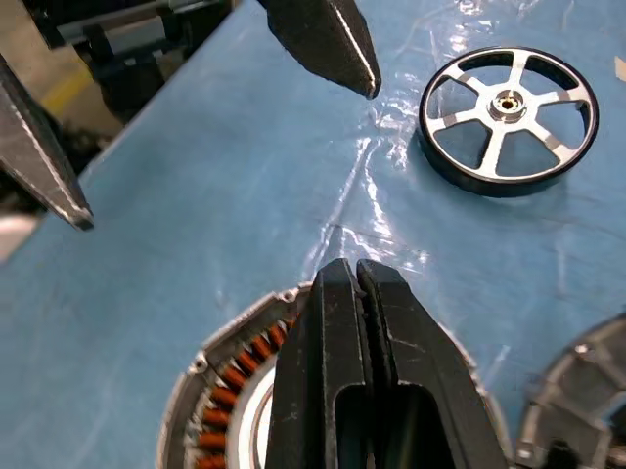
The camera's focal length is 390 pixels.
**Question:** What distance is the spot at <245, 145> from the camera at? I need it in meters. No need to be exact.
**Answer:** 0.21m

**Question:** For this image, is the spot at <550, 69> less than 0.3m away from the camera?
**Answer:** yes

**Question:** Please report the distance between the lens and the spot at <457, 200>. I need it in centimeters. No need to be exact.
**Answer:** 19cm

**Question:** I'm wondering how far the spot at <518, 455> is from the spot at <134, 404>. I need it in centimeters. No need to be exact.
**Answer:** 13cm

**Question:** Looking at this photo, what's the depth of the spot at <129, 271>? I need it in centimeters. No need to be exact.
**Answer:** 17cm

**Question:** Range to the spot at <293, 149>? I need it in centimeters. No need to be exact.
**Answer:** 21cm

